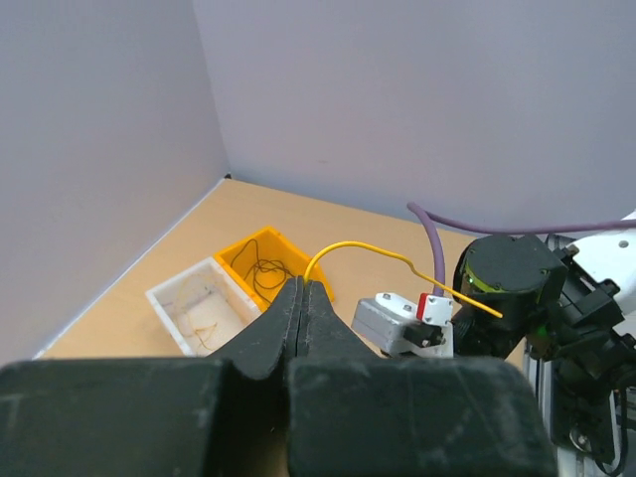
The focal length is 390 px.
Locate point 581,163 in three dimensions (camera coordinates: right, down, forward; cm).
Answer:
(43.4, -13.4, 63.9)

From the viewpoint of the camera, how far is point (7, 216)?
535mm

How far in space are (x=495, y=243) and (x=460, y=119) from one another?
436mm

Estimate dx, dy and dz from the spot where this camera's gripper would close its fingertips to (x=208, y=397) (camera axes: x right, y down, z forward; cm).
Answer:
(-0.5, -0.2, -11.3)

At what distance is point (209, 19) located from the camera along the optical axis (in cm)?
73.9

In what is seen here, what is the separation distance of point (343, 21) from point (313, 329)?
67.8 cm

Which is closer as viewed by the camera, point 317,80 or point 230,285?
point 230,285

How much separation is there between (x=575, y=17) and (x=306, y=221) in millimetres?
554

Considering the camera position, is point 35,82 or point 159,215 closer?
point 35,82

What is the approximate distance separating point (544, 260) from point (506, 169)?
18.17 inches

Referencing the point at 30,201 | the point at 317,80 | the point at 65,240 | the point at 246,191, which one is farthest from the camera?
the point at 246,191

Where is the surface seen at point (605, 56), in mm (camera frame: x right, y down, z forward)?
(397, -262, 536)

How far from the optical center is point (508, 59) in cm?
58.5

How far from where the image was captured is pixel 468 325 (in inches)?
12.57

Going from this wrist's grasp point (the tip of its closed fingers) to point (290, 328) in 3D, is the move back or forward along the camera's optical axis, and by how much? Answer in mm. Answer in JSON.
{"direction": "back", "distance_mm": 54}

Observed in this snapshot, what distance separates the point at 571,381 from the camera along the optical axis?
52.0 cm

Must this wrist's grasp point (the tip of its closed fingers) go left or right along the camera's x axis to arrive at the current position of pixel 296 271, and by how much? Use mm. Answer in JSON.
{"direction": "left", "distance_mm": 37}

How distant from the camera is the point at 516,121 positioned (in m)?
0.638

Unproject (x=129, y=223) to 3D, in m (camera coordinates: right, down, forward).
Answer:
(-0.363, -0.040, 0.735)

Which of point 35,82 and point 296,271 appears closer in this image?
point 35,82

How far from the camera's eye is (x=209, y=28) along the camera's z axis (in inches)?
29.57

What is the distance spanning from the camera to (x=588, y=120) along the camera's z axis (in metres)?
0.596

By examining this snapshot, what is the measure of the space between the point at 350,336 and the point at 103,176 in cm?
69.3

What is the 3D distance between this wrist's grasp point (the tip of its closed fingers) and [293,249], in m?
0.517

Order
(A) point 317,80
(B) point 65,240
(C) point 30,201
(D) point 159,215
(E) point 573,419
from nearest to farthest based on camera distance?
(E) point 573,419 → (C) point 30,201 → (B) point 65,240 → (A) point 317,80 → (D) point 159,215

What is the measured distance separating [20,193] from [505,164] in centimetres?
77.2

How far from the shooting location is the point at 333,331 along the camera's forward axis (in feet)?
0.304
